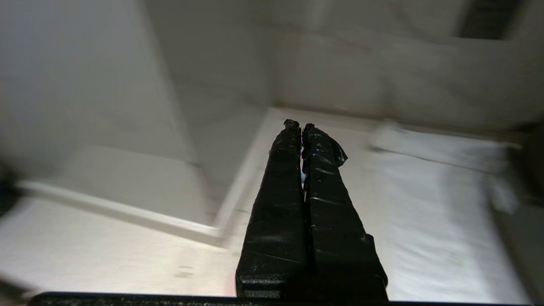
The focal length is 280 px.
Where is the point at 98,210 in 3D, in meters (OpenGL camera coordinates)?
(-0.324, -0.100, -0.523)

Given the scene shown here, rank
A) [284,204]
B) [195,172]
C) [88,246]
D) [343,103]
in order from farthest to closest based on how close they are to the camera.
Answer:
1. [343,103]
2. [88,246]
3. [195,172]
4. [284,204]

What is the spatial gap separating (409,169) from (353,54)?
279 millimetres

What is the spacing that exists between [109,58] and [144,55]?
46 millimetres

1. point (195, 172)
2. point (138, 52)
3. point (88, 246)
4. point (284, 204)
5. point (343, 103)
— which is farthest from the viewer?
point (343, 103)

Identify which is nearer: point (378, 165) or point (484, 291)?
point (484, 291)

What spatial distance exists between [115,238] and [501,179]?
68.3cm

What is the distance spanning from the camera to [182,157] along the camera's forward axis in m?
0.35

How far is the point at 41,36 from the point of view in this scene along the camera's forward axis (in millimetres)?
285

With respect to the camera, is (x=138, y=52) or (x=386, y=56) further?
(x=386, y=56)

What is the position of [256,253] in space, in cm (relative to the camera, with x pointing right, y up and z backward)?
(-0.4, -2.5, -7.2)

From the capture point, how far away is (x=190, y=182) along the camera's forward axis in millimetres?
381

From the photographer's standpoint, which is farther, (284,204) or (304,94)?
(304,94)

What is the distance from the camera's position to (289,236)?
76mm

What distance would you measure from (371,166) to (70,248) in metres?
0.60

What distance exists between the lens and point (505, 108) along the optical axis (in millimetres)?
610

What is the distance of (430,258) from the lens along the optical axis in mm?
475

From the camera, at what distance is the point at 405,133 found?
64.5 centimetres

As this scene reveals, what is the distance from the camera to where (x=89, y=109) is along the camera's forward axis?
1.110 ft

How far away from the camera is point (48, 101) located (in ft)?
1.17

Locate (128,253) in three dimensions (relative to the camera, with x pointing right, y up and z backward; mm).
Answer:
(-247, -165, -482)

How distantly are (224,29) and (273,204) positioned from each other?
36.9 cm

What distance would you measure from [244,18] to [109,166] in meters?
0.32
